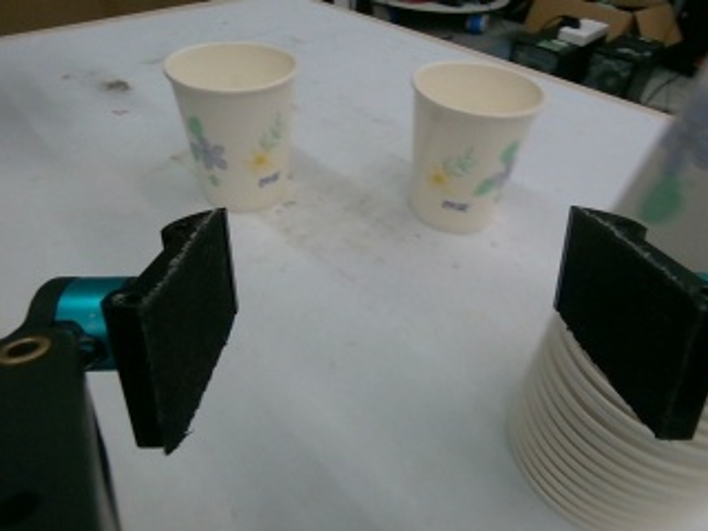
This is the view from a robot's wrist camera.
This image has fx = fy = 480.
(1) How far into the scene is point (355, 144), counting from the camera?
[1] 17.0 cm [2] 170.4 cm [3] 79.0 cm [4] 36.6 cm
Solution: 4
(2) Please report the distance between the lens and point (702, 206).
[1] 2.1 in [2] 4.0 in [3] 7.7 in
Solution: 2
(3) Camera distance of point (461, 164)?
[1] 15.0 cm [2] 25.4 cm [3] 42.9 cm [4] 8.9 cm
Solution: 2
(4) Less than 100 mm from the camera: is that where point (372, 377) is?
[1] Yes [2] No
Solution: 2
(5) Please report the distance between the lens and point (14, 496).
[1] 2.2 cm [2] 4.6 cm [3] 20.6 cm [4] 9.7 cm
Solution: 2
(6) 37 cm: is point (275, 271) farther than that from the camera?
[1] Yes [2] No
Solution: 2
